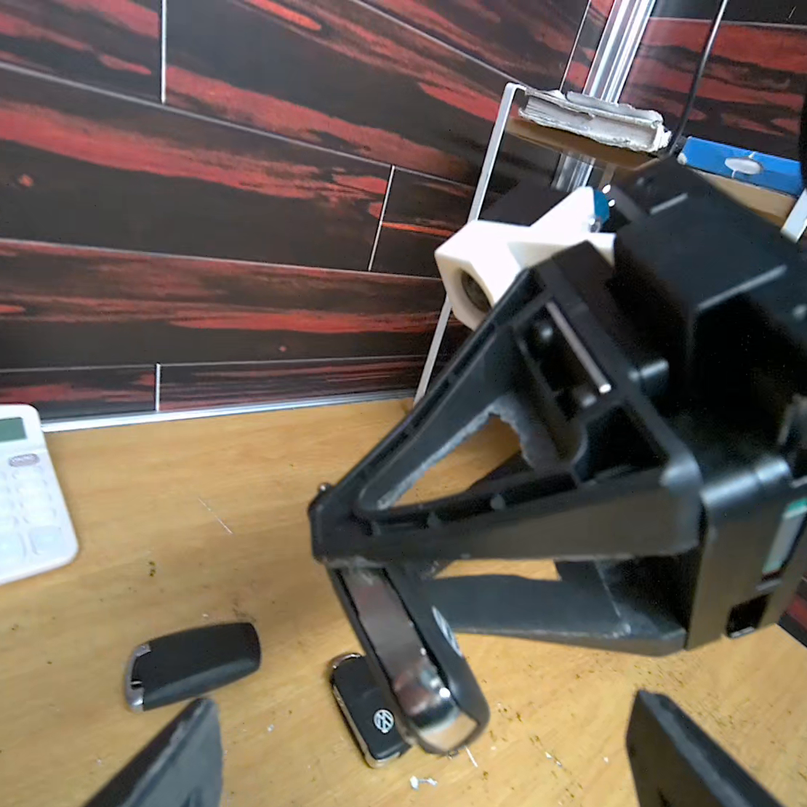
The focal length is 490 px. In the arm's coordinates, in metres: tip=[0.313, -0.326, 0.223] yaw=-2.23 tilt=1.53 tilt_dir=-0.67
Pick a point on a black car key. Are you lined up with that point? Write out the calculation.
Black car key: at (410, 656)
Spot straight below the gripper: (416, 724)
Gap right in the image: about -0.003 m
Gap up in the image: about 0.010 m
Image right, in the arm's axes = (cos(yaw), sin(yaw)) = (cos(-2.23), sin(-2.23)) = (-0.612, -0.790)
Image up, in the arm's axes = (-sin(yaw), cos(yaw)) = (0.790, -0.612)
Move = gap right * image right + gap up * image up = -0.003 * (-0.612, -0.790) + 0.010 * (0.790, -0.612) = (0.010, -0.004) m
Target = tip + move = (0.313, -0.326) + (0.010, -0.004) = (0.323, -0.330) m
Distance to move = sqrt(0.010^2 + (-0.004)^2) = 0.011 m
Lined up (within 0.02 m)? 0.011 < 0.02, so yes
